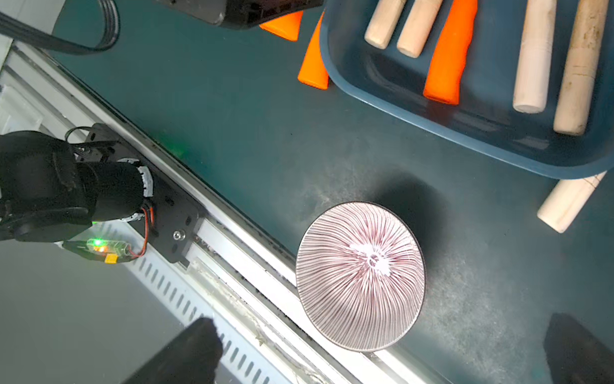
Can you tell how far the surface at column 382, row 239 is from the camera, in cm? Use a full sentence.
The range from the camera to the surface at column 382, row 239 is 31.8 cm.

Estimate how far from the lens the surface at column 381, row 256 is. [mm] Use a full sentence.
The surface at column 381, row 256 has a depth from the camera of 321 mm.

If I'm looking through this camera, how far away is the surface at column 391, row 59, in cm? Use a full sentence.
The range from the camera to the surface at column 391, row 59 is 31.4 cm.

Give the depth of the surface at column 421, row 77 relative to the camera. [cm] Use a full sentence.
The surface at column 421, row 77 sits 30.3 cm from the camera.

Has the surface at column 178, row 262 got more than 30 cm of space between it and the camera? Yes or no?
Yes.

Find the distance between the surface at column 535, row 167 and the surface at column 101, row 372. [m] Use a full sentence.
In the real scene, the surface at column 535, row 167 and the surface at column 101, row 372 are separated by 0.550 m, point to point.

